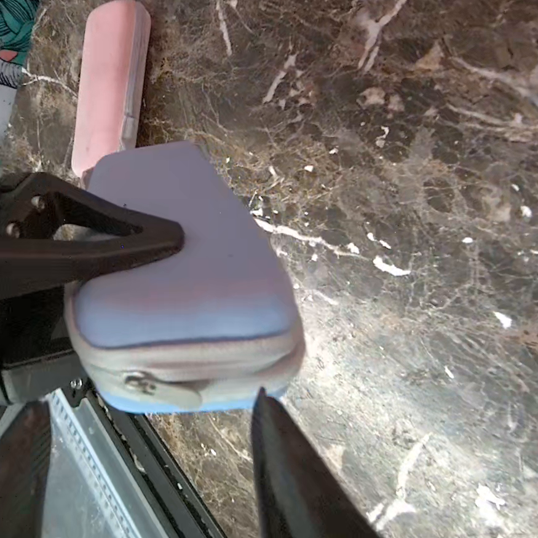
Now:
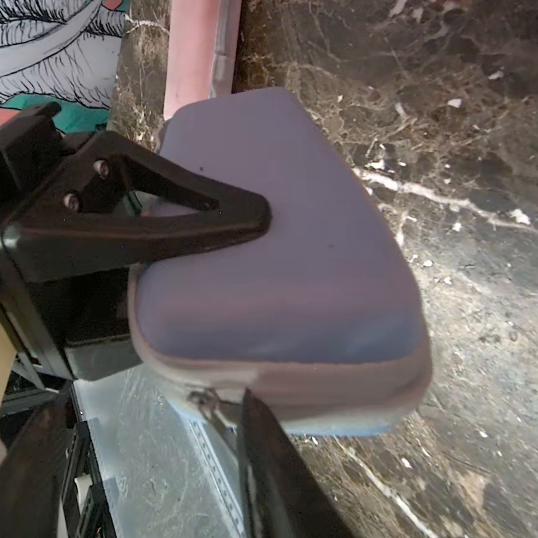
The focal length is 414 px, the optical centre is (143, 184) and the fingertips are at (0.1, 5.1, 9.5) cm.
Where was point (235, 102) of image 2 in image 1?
[153, 152]
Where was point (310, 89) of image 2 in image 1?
[204, 151]
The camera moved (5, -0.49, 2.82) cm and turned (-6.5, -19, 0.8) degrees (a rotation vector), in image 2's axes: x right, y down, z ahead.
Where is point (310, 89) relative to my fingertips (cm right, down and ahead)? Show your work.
Match in image 1: (204, 151)
Lens distortion: small
With the camera's turn undone = (204, 151) rotated by (6.5, 19, -0.8) degrees = (359, 94)
Parallax in x = 359 − 310 = 49 px
Pixels from centre = 359 − 143 = 216 px
Depth = (focal length × move right − pixels from centre × move ahead) / parallax = (414 × 5 − 216 × 2.82) / 49 = (2070 − 609.12) / 49 = 1460.88 / 49 = 29.8 cm
Right of the camera ≈ 12.1 cm
Down from the camera ≈ -6.4 cm
Offset = (right, down, depth) − fingertips = (12.1, -6.4, 29.8) − (0.1, 5.1, 9.5) = (12.0, -11.5, 20.3) cm
Between the fingers? no
